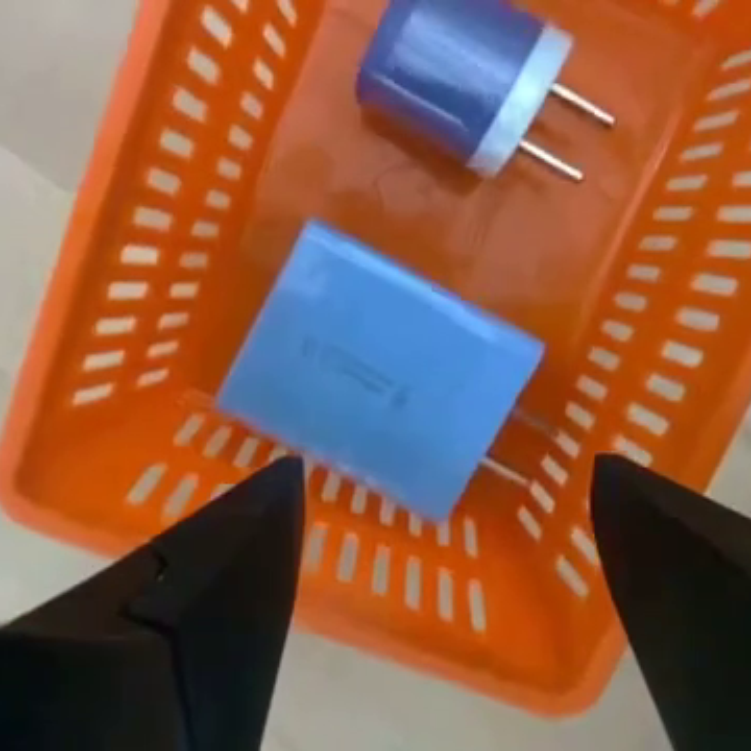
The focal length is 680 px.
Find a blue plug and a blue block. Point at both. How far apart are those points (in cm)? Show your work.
Blue plug: pixel (457, 78), depth: about 12.2 cm
Blue block: pixel (378, 370), depth: about 12.8 cm
Offset in the image plane: about 5.5 cm
Depth offset = 12.8 - 12.2 = 0.6 cm
Straight-line distance = sqrt(offset in the image plane^2 + depth offset^2) = sqrt(5.5^2 + 0.6^2) = 5.5 cm
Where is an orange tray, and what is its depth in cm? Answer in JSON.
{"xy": [739, 336], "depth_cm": 10.9}
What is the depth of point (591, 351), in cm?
15.9
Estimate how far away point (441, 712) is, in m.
0.18
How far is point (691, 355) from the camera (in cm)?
12.1
